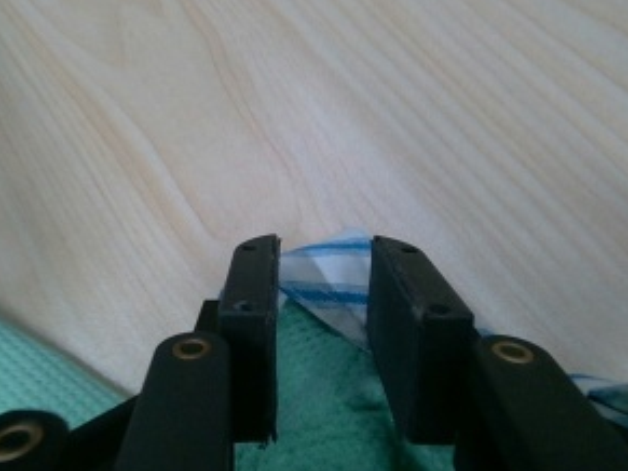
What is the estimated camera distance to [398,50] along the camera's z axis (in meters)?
0.151

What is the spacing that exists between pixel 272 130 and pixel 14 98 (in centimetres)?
8.8

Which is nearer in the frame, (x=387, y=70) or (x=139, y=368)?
(x=139, y=368)

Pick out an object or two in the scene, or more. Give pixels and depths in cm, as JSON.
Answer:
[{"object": "blue-striped tag", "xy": [329, 273], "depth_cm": 10.8}]

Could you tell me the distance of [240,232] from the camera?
0.424 ft

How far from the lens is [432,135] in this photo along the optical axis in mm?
140

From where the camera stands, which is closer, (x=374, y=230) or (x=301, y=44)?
(x=374, y=230)

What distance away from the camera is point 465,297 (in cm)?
12.3

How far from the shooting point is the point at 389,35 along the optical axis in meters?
0.153

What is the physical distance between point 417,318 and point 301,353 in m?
0.032

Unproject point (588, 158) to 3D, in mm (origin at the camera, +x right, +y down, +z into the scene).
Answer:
(76, -21, 137)

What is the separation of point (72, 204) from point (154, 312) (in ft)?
0.141

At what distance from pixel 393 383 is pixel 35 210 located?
0.113 m

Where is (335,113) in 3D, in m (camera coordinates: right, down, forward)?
(0.006, -0.037, 0.143)

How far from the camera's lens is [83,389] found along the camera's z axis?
89mm

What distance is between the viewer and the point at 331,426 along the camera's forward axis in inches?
3.53

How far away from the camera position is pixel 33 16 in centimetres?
16.0

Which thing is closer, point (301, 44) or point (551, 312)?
point (551, 312)
